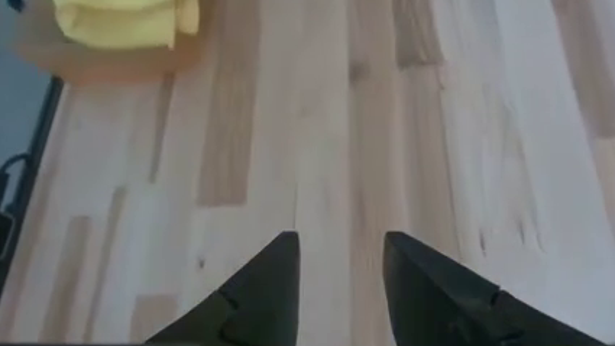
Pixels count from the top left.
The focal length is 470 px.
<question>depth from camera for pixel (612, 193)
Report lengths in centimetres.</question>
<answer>I'd estimate 32.2 cm.</answer>
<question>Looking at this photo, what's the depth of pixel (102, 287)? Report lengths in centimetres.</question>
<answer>39.1 cm from the camera.</answer>
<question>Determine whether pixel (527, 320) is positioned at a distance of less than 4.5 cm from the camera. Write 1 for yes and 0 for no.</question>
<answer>0</answer>
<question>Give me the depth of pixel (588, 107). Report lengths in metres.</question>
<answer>Maybe 0.351 m.</answer>
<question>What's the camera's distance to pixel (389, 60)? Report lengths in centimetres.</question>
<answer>About 41.6 cm.</answer>
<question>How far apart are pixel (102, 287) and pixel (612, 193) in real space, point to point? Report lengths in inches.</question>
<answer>Somewhere around 15.6 in.</answer>
